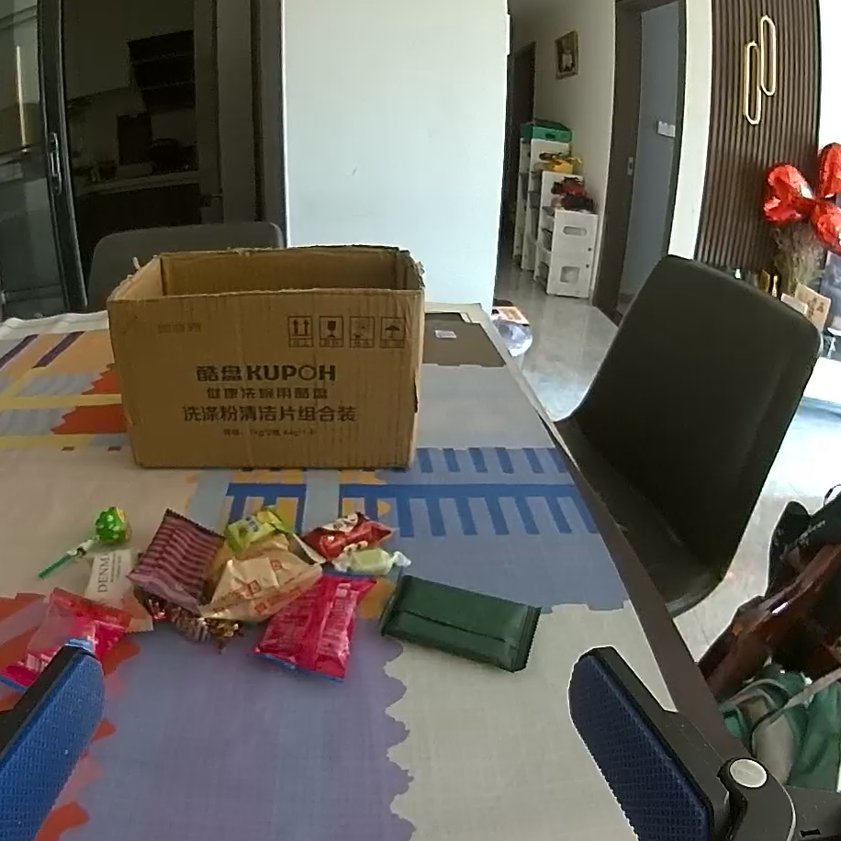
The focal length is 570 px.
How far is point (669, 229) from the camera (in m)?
2.240
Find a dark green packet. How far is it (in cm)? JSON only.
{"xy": [475, 626], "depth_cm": 31.1}
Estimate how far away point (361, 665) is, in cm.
30.3
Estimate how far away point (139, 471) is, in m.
0.462
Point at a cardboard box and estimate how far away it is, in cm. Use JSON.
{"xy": [285, 356], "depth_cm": 39.8}
